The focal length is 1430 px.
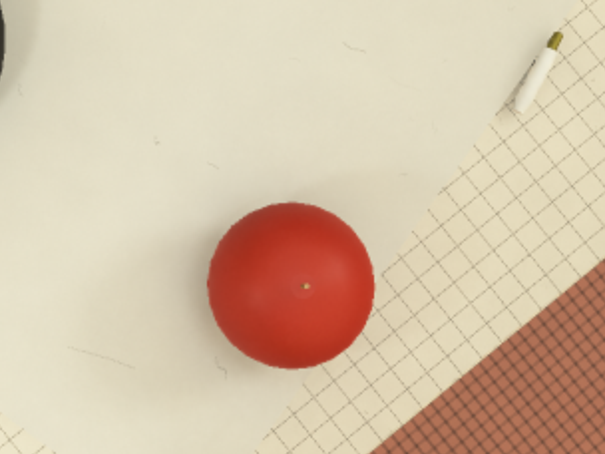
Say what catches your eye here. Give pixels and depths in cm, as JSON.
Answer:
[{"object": "plug", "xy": [538, 74], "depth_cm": 77.7}]

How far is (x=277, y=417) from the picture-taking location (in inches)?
29.85

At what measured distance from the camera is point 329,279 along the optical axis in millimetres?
688

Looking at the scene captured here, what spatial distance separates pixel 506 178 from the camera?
783 millimetres

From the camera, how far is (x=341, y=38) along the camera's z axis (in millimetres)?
770

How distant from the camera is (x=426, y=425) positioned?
1.65 metres
